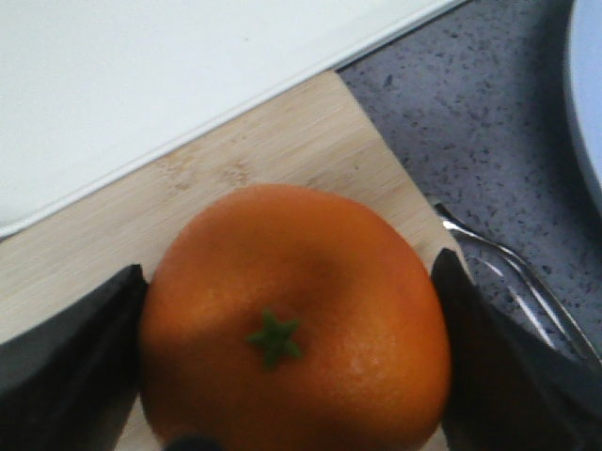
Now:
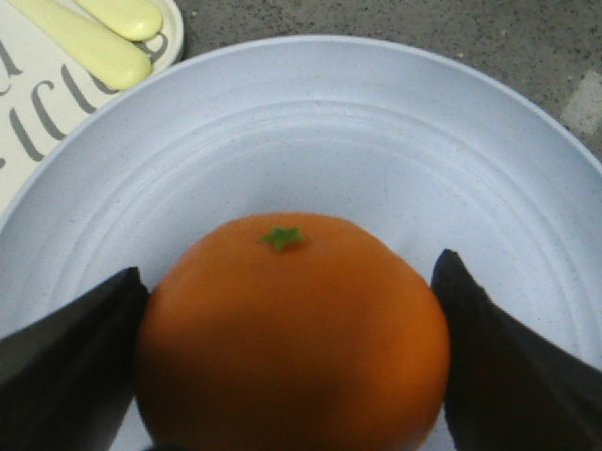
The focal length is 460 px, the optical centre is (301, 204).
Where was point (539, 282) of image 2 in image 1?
out of view
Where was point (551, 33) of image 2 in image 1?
out of view
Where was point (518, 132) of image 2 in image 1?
out of view
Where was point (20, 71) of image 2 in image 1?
out of view
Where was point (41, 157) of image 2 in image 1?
out of view
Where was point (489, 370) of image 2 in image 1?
on the gripper
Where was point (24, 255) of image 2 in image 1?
out of view
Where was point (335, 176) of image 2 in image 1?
out of view
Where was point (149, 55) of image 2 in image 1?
out of view
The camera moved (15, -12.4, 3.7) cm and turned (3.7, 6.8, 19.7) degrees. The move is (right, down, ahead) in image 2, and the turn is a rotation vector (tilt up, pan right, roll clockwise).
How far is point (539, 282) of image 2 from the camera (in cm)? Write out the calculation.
Match in image 1: out of view, so can't triangulate
Depth ≈ 16.7 cm
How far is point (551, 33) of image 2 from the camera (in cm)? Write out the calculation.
Match in image 1: out of view, so can't triangulate
Depth ≈ 21.7 cm
